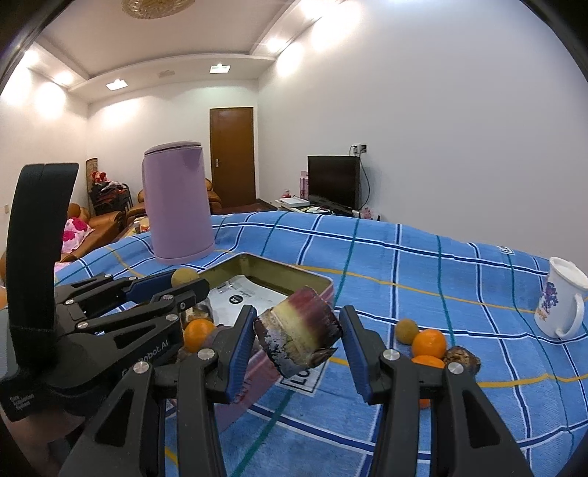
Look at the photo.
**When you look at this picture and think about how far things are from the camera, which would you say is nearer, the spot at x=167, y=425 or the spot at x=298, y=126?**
The spot at x=167, y=425.

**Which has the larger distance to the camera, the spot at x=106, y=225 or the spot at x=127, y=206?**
The spot at x=127, y=206.

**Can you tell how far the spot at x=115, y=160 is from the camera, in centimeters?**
Around 291 centimeters.

